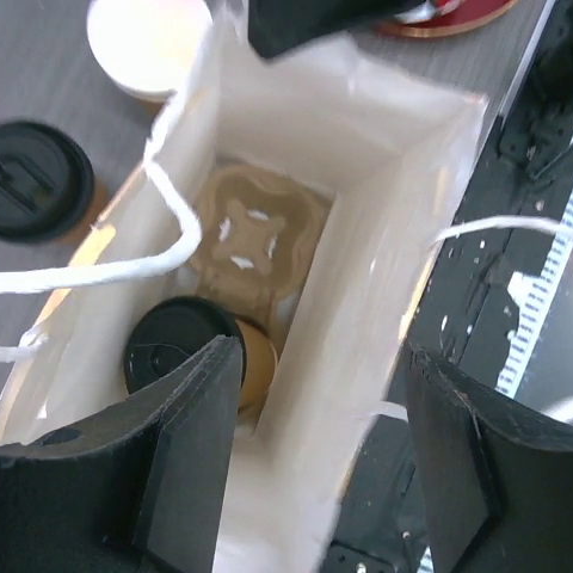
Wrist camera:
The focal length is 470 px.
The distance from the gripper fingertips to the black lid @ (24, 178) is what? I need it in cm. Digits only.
28.3

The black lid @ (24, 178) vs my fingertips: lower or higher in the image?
higher

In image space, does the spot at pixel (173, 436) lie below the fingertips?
yes

